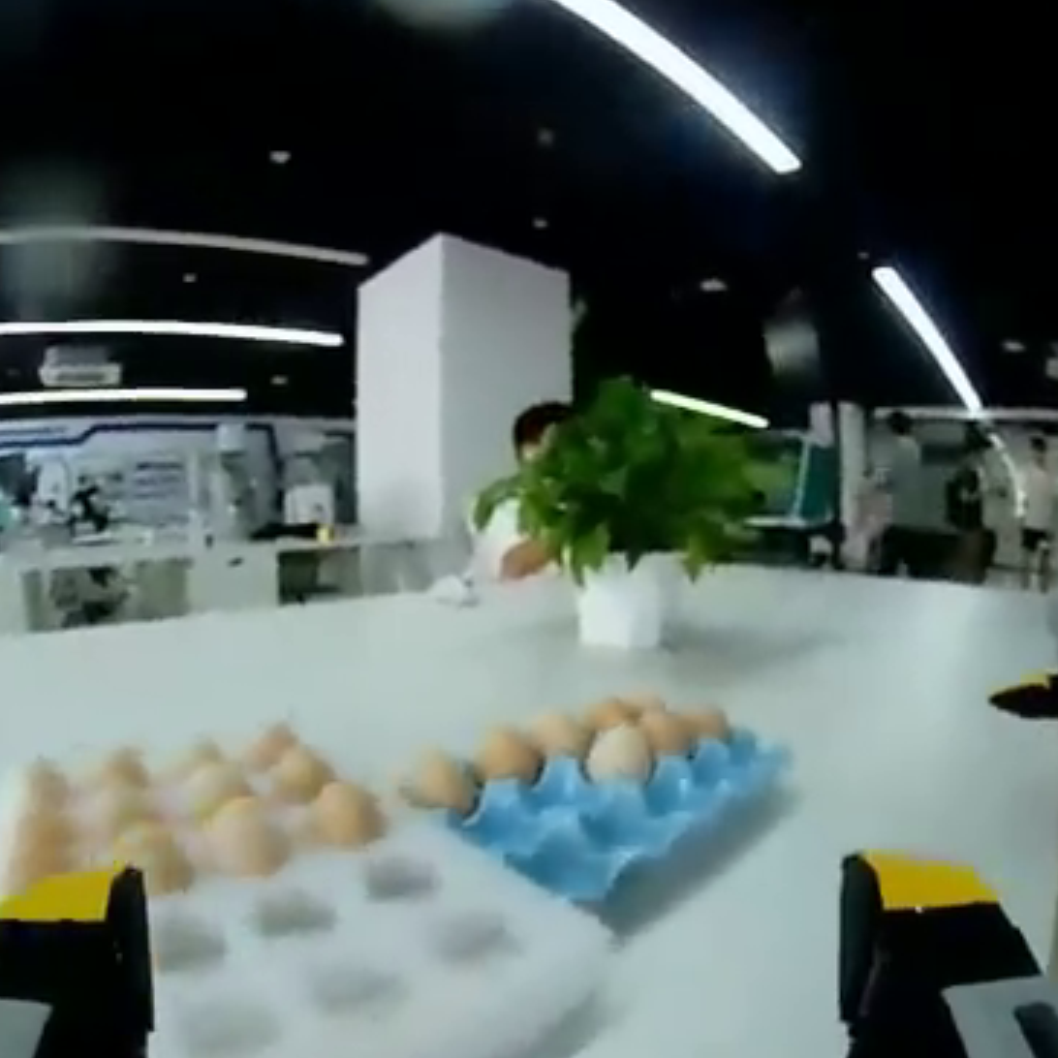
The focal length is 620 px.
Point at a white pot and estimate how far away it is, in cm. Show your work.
Location: (626, 606)
Endpoints: (579, 603), (678, 603)
Size in the image = 678 - 579 = 99 px
Physical size ≈ 14.0 cm
Depth = focal length × physical size / size in the image = 620 × 14.0 / 99 = 87.7 cm
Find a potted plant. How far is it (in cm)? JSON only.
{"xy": [640, 483], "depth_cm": 73.3}
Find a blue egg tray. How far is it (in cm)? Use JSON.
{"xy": [574, 832], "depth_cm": 29.0}
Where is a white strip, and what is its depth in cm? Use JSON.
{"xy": [885, 277], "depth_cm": 327.0}
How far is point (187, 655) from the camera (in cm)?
77.5
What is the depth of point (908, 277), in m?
3.31
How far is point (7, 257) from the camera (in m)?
2.59
